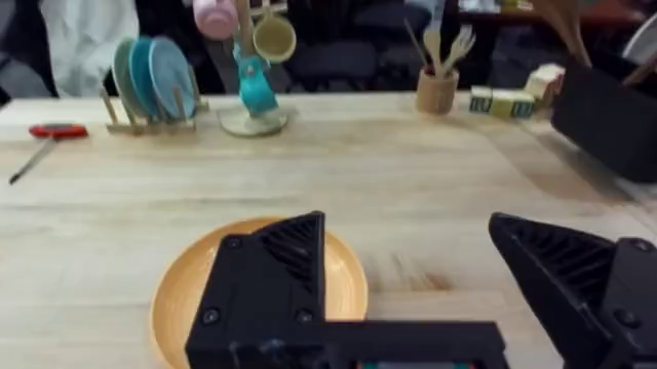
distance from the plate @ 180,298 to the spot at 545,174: 42.3 cm
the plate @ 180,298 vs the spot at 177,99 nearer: The plate @ 180,298
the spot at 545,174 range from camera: 44.7 cm
